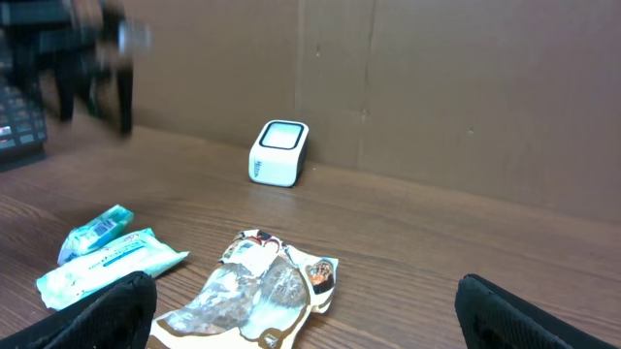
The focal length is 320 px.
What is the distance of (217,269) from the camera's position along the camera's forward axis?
333mm

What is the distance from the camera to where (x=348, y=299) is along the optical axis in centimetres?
33.6

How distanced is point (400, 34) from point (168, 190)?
47.7 cm

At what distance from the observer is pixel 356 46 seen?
1.868 ft

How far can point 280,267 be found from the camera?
0.330 m

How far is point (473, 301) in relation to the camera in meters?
0.086

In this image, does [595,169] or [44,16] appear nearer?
[44,16]

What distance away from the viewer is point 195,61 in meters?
0.737

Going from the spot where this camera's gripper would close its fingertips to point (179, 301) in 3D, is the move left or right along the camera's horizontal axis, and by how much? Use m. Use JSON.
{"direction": "left", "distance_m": 0.133}

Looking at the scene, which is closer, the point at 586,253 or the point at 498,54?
the point at 586,253

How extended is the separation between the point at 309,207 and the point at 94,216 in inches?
12.51

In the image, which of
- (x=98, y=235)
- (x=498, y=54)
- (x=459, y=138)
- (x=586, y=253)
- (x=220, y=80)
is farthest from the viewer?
(x=220, y=80)

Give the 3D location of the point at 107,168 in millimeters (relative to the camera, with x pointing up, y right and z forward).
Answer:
(10, -390, 608)

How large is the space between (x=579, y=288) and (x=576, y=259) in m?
0.066

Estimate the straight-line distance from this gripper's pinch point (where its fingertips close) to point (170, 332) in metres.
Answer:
0.214

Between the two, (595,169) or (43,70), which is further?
(595,169)

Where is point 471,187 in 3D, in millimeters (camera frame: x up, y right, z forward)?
(-26, 300, 574)

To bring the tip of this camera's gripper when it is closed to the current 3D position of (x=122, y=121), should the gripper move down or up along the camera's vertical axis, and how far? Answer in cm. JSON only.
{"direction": "up", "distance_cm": 8.9}

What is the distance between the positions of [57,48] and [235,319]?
0.289 meters

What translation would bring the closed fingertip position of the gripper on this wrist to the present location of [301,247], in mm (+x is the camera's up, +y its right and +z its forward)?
(-63, -8, 317)

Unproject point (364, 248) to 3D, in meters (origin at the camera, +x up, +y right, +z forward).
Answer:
(-0.100, 0.075, 0.415)

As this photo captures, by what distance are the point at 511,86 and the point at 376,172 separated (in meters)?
0.270

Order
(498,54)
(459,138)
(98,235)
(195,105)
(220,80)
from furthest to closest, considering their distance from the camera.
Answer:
(195,105) → (220,80) → (459,138) → (498,54) → (98,235)

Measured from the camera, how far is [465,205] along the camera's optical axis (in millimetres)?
535

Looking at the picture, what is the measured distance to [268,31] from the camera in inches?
24.85

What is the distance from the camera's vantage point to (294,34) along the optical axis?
61.0 centimetres

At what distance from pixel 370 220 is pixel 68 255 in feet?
1.255
